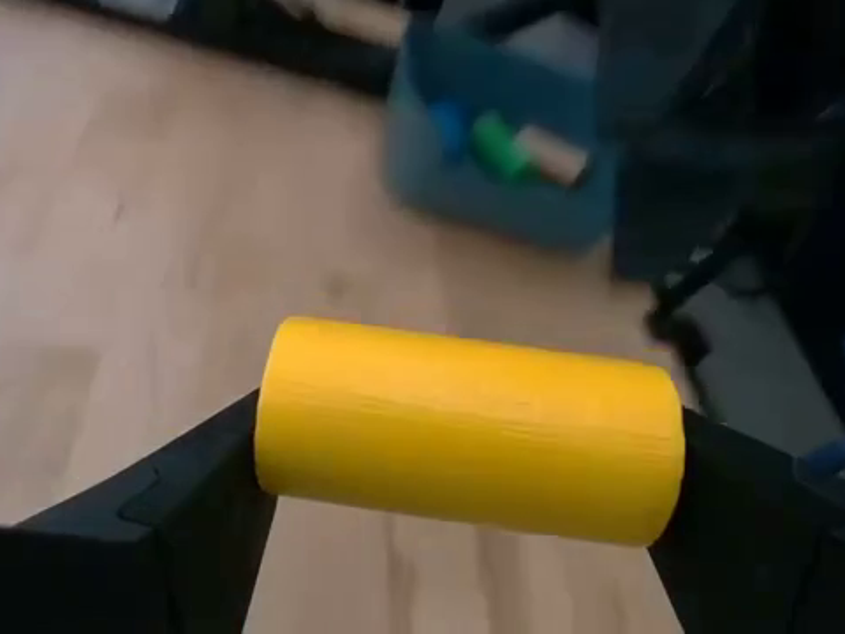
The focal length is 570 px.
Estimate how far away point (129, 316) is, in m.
0.28
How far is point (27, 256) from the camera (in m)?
0.28
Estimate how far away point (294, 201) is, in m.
0.37
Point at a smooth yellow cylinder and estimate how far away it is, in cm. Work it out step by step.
Pixel: (520, 439)
Opposite edges: (258, 402), (682, 461)
Apparent span = √((682 − 258)² + (461 − 402)²) = 428 px
Physical span ≈ 6.1 cm
Depth = focal length × physical span / apparent span = 570 × 6.1 / 428 = 8.1 cm
